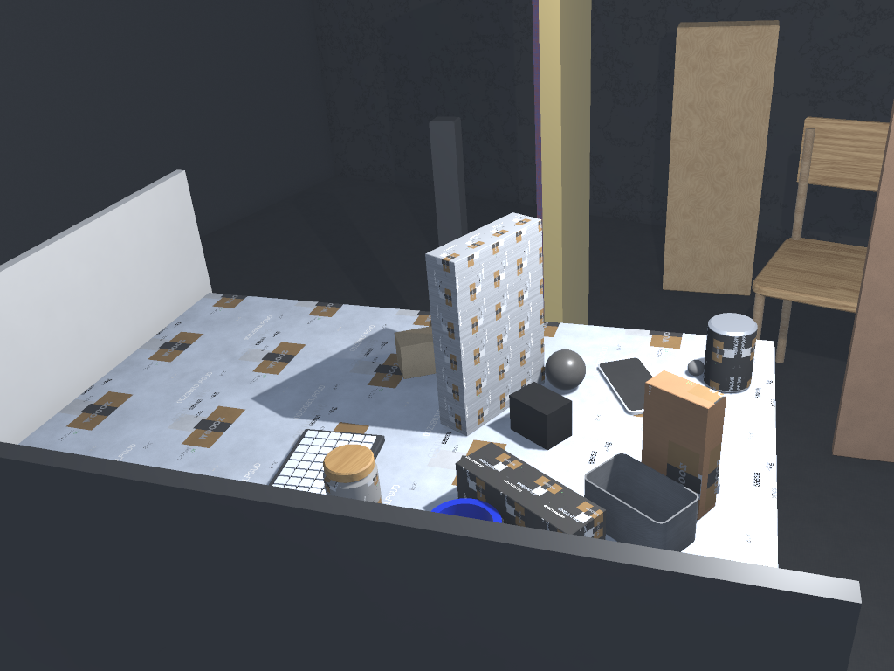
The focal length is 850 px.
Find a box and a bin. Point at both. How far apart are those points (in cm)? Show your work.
Box: pixel (684, 434), depth: about 105.7 cm
Bin: pixel (645, 498), depth: about 112.0 cm
Gap in the image plane: about 9.8 cm
Depth gap = 112.0 - 105.7 = 6.3 cm
Straight-line distance = sqrt(gap in the image plane^2 + depth gap^2) = sqrt(9.8^2 + 6.3^2) = 11.7 cm
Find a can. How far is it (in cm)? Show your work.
Location: (730, 352)
Edge pixels: (705, 350), (753, 355)
Size in the image = sqrt((753 - 705)^2 + (355 - 350)^2) = 48 px
Actual size: about 7.1 cm
Depth = focal length * actual size / size in the image = 850 * 7.1 / 48 = 125.7 cm
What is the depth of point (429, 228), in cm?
432.2
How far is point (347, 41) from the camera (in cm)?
471.7
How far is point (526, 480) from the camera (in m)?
1.082
